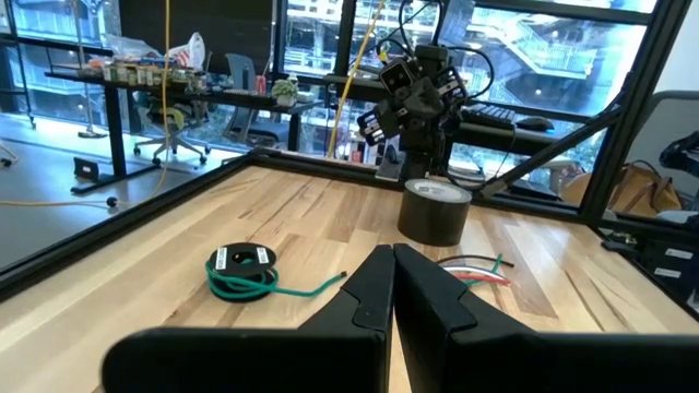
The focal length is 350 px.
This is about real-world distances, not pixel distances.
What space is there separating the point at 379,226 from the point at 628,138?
500 millimetres

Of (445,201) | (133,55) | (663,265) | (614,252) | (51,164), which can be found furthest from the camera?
(51,164)

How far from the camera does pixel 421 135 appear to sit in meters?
0.694

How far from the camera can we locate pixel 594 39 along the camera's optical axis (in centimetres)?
328.2

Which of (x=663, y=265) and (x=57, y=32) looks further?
(x=57, y=32)

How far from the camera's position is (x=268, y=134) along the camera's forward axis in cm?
338.2

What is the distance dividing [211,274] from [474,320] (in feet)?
1.118

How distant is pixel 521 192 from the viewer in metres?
0.803

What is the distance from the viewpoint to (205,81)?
7.885 ft

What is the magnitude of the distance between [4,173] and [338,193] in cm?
329.8

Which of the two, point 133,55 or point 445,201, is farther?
point 133,55

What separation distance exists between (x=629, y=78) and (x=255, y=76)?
7.820ft

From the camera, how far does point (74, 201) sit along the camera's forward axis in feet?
7.814

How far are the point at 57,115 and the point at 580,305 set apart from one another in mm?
5220

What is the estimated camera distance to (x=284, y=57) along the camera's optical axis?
3601 millimetres

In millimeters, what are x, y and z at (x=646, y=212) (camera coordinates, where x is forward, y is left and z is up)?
(1200, -1006, -42)

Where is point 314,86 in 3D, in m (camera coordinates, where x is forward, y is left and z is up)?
(3.618, 0.397, 1.160)

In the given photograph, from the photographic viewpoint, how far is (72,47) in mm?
3761

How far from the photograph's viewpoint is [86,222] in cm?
215.9

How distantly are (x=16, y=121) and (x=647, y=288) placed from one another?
5.647 metres

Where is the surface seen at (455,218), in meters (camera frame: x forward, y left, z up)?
(0.531, -0.155, -0.028)

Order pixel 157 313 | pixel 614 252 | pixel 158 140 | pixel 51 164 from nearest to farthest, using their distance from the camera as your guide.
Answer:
pixel 157 313
pixel 614 252
pixel 51 164
pixel 158 140

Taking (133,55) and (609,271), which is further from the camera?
(133,55)
